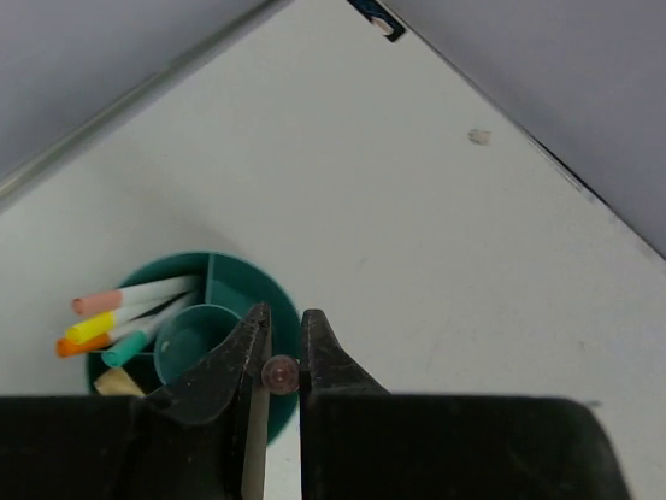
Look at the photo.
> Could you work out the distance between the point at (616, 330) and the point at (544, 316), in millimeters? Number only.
100
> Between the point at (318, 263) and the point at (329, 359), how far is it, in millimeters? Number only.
364
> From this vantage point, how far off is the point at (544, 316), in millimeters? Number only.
533
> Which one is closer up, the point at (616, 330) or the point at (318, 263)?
point at (318, 263)
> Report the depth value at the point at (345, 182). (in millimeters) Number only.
501
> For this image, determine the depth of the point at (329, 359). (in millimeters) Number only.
99
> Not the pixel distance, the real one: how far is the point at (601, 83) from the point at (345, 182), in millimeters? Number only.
308
